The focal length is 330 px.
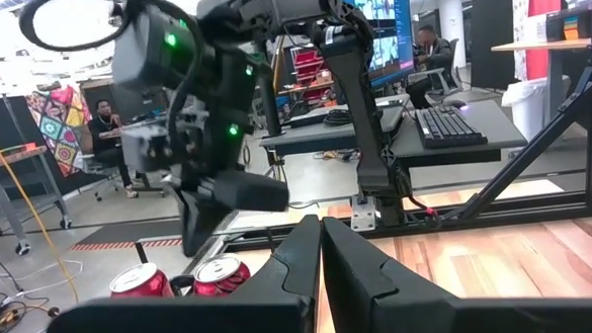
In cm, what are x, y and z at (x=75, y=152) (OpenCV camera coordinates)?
(-331.0, -21.2, 481.9)

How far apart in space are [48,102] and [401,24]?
5.149 metres

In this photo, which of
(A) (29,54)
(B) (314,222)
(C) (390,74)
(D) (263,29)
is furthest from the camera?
(A) (29,54)

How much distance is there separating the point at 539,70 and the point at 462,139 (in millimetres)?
2863

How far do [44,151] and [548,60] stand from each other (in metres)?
5.089

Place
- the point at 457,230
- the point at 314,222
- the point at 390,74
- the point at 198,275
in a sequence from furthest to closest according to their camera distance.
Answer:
the point at 390,74
the point at 457,230
the point at 198,275
the point at 314,222

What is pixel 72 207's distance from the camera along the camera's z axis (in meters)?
4.416

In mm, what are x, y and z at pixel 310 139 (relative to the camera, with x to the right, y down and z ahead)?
(45, -88, 1072)

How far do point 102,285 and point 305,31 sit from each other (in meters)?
2.595

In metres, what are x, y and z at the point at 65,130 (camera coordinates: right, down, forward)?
(-3.398, -0.536, 4.729)

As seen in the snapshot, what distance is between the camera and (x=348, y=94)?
0.561 metres

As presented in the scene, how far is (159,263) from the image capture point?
2482 millimetres

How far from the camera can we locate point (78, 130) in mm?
4851

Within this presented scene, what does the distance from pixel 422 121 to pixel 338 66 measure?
0.660m

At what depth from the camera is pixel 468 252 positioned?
56.2 centimetres

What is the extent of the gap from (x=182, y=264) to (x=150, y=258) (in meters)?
0.400

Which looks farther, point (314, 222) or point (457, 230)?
point (457, 230)

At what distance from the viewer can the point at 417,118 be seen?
1177 mm

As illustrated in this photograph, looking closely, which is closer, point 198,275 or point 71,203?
point 198,275

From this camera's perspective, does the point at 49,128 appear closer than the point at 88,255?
No

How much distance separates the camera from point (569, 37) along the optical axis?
219.1 centimetres

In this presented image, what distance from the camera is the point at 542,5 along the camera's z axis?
3246mm

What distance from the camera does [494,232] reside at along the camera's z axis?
1.965 ft
